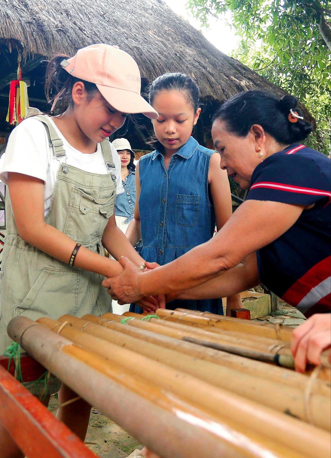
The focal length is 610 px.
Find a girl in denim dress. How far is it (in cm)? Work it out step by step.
Location: (179, 185)
Edge pixels: (172, 73), (185, 308)
Size in the image = sqrt((185 - 172)^2 + (308 - 73)^2) = 235 px
Actual size ≈ 76.7 cm
Depth = focal length * actual size / size in the image = 610 * 76.7 / 235 = 199.1 cm
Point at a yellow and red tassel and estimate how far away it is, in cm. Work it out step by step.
Location: (18, 99)
Edge pixels: (16, 125), (20, 53)
Size in the image = sqrt((20 - 16)^2 + (125 - 53)^2) = 72 px
Actual size ≈ 40.6 cm
Depth = focal length * actual size / size in the image = 610 * 40.6 / 72 = 344.0 cm
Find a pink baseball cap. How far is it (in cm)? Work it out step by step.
Location: (111, 77)
Edge pixels: (78, 50), (158, 115)
Size in the image = sqrt((158 - 78)^2 + (115 - 50)^2) = 103 px
Actual size ≈ 28.5 cm
Depth = focal length * actual size / size in the image = 610 * 28.5 / 103 = 168.8 cm
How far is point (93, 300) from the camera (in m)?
1.76
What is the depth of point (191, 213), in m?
1.96
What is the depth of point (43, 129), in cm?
163.2
